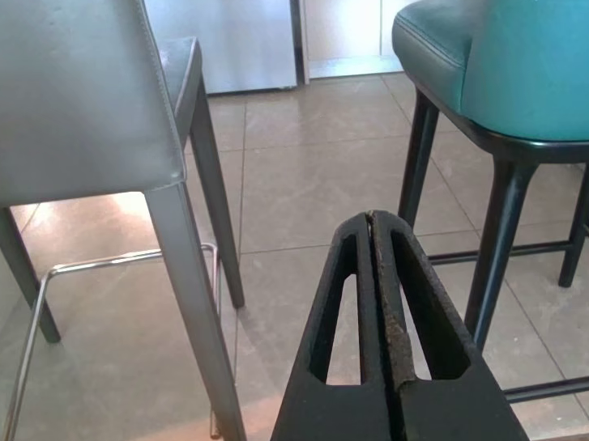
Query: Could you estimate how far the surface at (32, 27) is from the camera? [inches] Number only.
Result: 17.3
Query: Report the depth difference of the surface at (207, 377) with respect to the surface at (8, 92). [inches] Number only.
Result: 8.3
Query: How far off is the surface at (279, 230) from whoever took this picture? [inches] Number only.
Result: 54.5
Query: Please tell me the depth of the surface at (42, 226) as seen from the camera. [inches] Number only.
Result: 58.4
